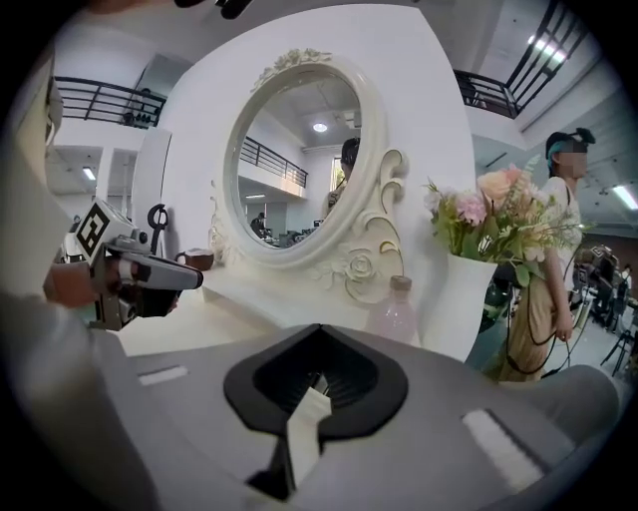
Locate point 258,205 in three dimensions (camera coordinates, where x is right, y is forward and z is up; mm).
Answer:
(-216, 468, 153)

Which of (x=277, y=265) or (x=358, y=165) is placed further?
(x=277, y=265)

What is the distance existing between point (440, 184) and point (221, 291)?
21.30 inches

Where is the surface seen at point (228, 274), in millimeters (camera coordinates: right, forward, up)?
(-313, 448, -80)

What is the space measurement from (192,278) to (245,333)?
0.760ft

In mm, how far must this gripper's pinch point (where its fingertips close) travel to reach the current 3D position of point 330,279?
223

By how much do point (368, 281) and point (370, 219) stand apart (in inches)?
4.78

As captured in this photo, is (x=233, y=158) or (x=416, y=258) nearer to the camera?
(x=416, y=258)

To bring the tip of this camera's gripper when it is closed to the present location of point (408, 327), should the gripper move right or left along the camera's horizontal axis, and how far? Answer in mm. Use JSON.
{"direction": "right", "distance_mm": 125}

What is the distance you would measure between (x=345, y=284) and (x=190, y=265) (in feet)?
1.623

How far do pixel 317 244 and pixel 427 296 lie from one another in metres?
0.243

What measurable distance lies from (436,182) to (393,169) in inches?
3.64

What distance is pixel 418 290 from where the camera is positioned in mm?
254

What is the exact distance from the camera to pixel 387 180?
0.251m

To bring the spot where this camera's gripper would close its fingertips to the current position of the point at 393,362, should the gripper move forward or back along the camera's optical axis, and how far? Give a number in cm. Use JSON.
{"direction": "back", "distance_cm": 4.6}

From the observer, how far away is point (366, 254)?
0.929 ft

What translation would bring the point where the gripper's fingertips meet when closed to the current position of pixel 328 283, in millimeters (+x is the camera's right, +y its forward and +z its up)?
(19, 225, -21)

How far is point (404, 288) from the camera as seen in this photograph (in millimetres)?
189

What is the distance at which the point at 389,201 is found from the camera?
10.27 inches

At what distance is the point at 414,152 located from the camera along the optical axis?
0.793 ft

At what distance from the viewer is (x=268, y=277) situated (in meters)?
0.406

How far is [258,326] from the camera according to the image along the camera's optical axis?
34.5cm

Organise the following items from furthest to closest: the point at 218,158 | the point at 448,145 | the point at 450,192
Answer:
1. the point at 218,158
2. the point at 448,145
3. the point at 450,192

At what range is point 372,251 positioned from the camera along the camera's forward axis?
0.283 m

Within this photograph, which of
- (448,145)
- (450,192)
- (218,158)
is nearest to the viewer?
(450,192)

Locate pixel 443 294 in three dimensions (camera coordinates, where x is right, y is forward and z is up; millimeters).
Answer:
(196, 203, -72)
